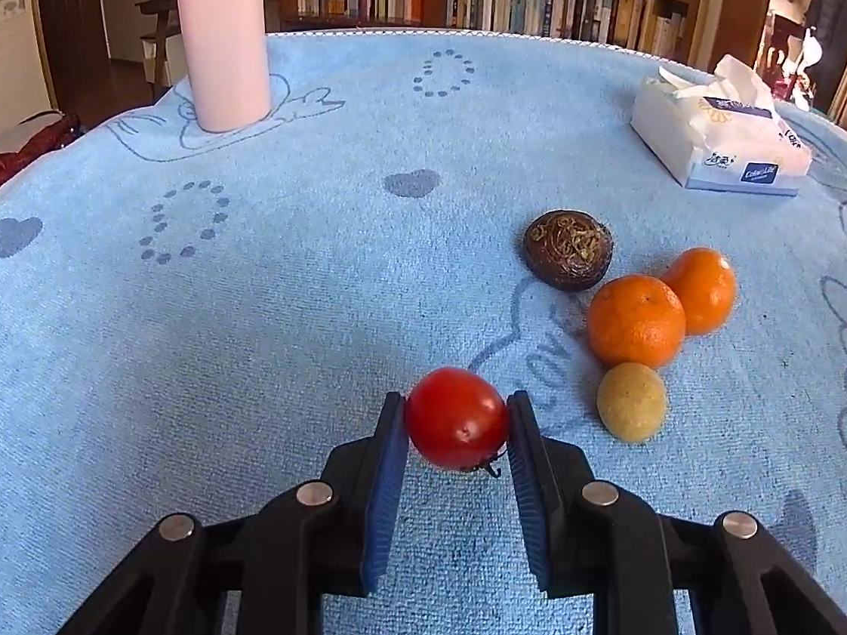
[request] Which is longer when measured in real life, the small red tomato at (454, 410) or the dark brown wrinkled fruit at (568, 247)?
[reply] the dark brown wrinkled fruit
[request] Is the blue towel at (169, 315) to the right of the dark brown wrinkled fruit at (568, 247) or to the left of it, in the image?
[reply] left
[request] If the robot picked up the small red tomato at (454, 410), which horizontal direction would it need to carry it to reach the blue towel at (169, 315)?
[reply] left
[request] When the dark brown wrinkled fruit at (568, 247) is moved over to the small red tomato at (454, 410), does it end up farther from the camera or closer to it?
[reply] closer
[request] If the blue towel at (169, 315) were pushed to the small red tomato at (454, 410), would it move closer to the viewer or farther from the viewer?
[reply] closer
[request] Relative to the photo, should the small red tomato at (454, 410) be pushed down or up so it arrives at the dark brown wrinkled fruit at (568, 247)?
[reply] up
